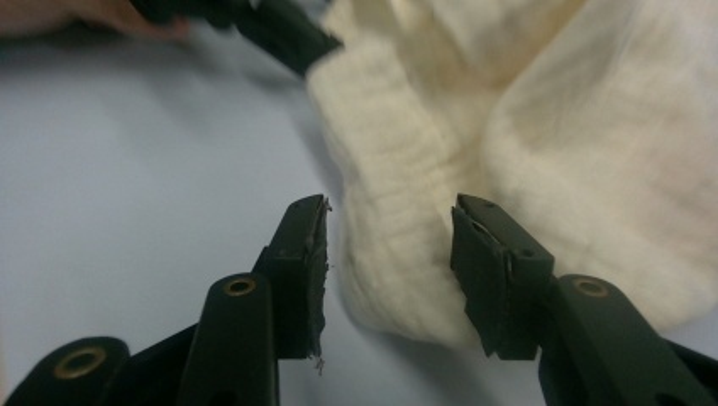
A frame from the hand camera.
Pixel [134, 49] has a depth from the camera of 183 millimeters.
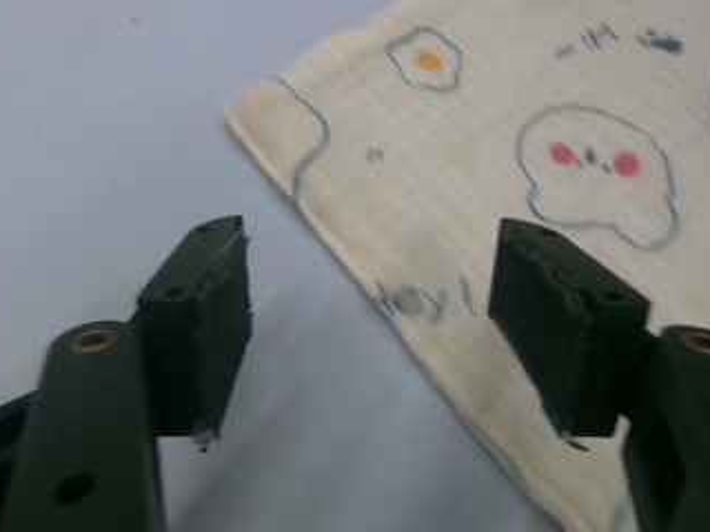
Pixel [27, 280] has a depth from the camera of 125 millimeters.
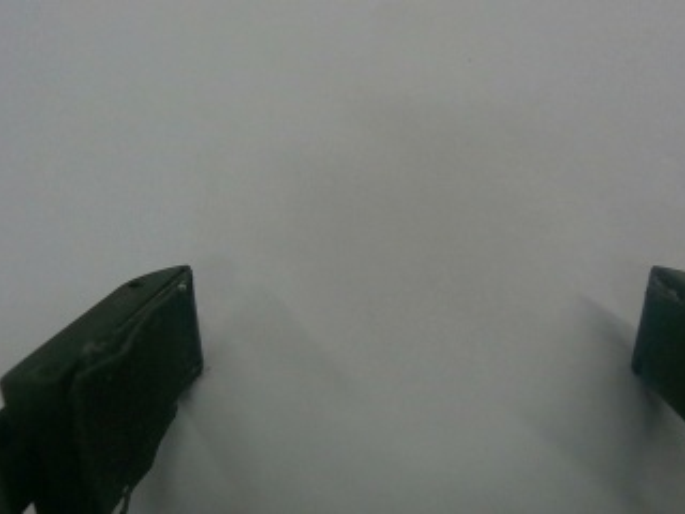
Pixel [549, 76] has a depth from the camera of 138 millimeters.
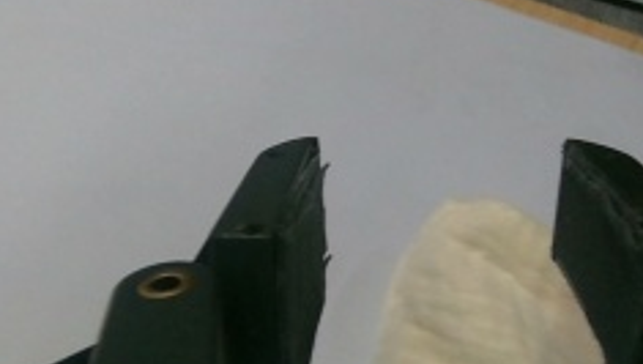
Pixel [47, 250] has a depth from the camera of 189 millimeters.
